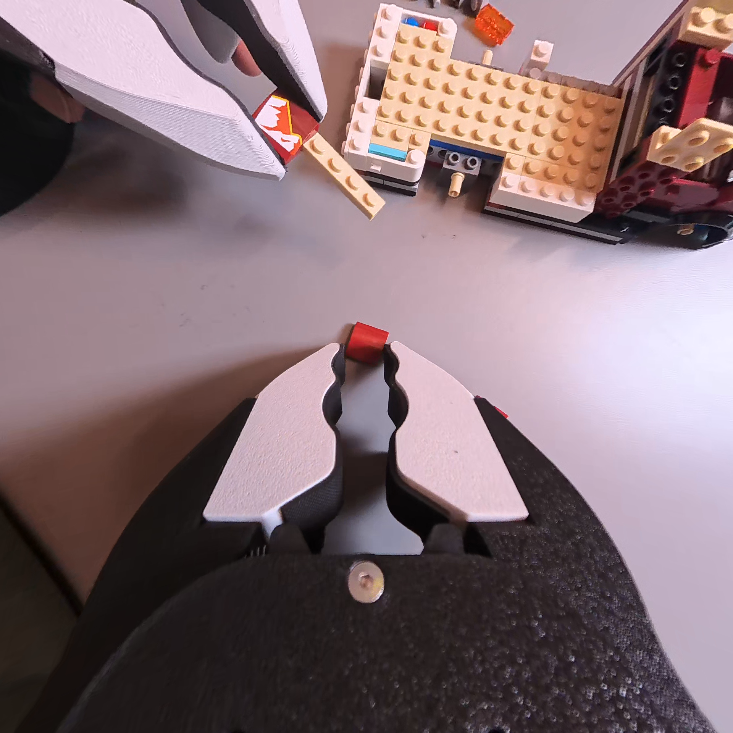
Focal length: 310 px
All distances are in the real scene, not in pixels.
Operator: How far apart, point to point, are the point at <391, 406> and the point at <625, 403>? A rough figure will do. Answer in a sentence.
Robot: That's roughly 12 centimeters.
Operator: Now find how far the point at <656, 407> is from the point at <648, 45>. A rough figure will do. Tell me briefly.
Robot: Close to 15 centimeters.
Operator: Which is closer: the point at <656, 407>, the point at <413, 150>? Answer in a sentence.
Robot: The point at <413, 150> is the nearer one.
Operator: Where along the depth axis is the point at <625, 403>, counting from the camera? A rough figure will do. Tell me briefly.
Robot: About 15 centimeters.
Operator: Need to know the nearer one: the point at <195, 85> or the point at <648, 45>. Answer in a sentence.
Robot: It looks like the point at <195, 85> is nearer.
